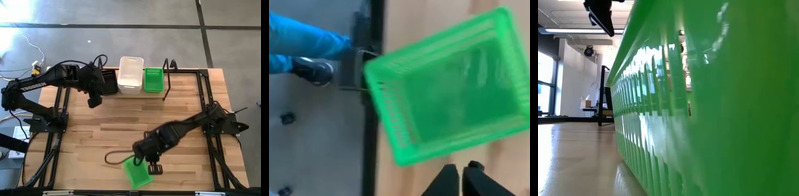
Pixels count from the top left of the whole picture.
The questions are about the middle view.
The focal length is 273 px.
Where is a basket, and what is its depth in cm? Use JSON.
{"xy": [454, 86], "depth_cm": 31.2}
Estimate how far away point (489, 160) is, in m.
0.312
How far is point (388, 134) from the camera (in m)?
0.279
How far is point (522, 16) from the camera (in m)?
0.288
